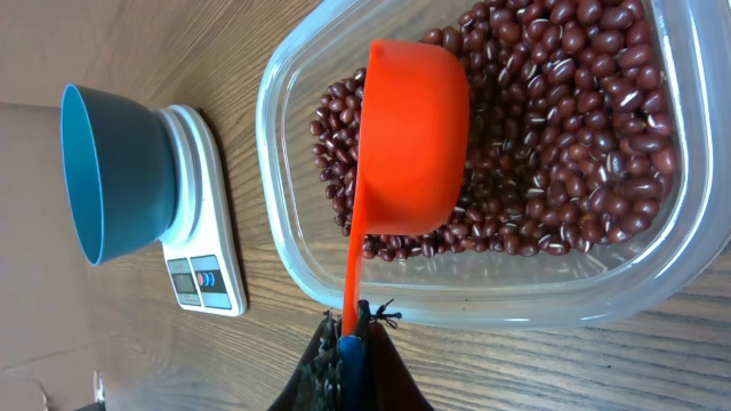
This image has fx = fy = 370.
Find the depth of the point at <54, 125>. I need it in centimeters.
93.9cm.
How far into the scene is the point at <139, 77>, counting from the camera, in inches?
20.4in.
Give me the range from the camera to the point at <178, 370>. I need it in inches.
20.4in.
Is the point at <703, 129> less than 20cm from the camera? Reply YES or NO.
YES.
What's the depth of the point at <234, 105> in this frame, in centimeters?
33.6cm.
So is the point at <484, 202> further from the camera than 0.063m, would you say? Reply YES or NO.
YES.
